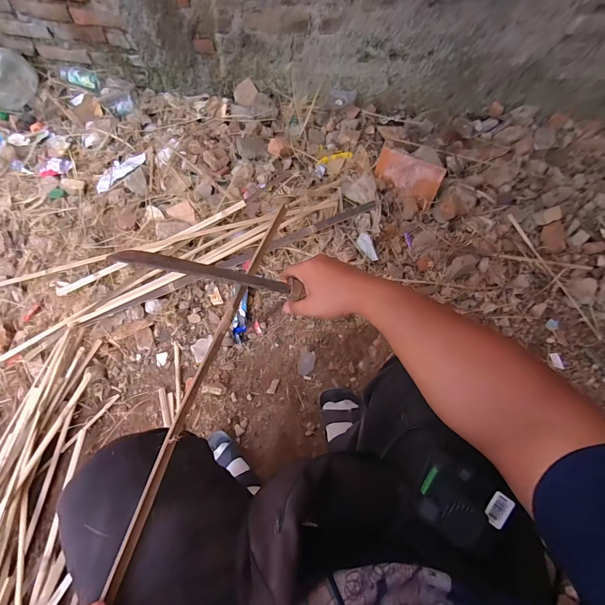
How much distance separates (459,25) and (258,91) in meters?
0.67

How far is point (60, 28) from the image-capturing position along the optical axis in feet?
3.69

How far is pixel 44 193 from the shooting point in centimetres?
103.3

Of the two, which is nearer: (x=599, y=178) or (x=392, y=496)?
(x=392, y=496)

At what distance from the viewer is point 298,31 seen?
1.04 meters

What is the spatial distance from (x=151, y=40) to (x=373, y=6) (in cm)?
73.0

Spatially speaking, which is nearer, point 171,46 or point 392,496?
point 392,496

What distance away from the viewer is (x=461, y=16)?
0.96 m

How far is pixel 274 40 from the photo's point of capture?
3.448ft

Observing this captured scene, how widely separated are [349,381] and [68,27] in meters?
1.50

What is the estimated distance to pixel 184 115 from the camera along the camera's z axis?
117.3 centimetres

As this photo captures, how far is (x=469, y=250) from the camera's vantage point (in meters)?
0.93

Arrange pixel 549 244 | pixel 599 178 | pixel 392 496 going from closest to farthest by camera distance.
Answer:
1. pixel 392 496
2. pixel 549 244
3. pixel 599 178

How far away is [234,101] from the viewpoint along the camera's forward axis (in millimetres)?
1213

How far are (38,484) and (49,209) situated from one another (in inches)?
30.91

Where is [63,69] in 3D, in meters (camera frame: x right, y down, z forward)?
(-0.893, -0.872, 1.210)

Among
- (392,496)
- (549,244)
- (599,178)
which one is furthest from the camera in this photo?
(599,178)

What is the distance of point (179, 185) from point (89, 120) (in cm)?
47.5

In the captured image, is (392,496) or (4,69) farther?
(4,69)

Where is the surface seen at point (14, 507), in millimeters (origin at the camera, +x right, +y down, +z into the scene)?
(-614, 437, 689)

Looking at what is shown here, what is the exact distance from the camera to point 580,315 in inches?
35.44

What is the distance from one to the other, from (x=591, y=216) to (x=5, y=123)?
79.89 inches

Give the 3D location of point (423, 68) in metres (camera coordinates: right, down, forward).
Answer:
(0.408, -0.794, 1.094)
